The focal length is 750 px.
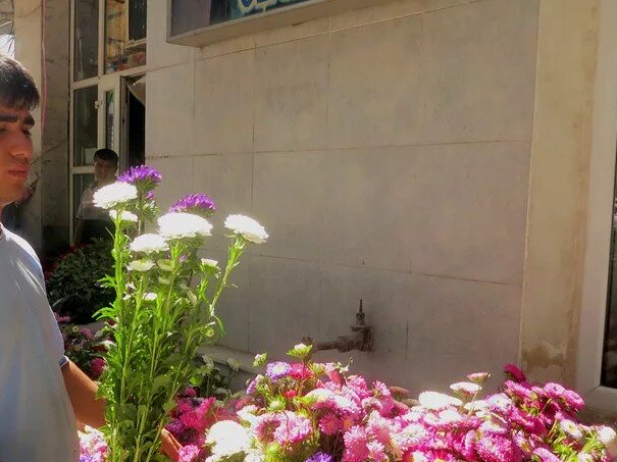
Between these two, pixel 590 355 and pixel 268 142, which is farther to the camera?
pixel 268 142

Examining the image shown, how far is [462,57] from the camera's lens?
9.16ft

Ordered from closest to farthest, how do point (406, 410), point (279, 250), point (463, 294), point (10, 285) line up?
point (10, 285), point (406, 410), point (463, 294), point (279, 250)

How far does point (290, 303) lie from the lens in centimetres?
352

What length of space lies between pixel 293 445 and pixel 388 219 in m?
1.32

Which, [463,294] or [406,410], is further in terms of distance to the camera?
[463,294]

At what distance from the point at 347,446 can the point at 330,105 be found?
1.77 m

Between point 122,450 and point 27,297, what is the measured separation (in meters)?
0.42

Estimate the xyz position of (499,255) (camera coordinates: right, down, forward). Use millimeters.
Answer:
(656, 88, 2658)

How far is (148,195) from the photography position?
1794mm

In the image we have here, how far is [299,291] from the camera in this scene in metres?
3.47

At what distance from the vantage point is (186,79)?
13.4 ft

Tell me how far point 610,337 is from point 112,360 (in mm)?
1745

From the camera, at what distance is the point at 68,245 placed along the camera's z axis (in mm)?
7594

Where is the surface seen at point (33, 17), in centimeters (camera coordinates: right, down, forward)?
(-276, -213, 748)

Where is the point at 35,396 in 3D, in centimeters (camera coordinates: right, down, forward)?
(-61, 37, 159)

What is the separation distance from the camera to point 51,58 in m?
7.43

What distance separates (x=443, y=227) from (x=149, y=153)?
2.13m

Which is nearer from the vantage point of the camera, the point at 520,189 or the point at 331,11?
the point at 520,189

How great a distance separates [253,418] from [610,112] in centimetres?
156

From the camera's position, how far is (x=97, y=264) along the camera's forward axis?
234 inches

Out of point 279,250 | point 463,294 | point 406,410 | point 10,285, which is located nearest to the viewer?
point 10,285

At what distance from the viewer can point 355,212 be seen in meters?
3.17
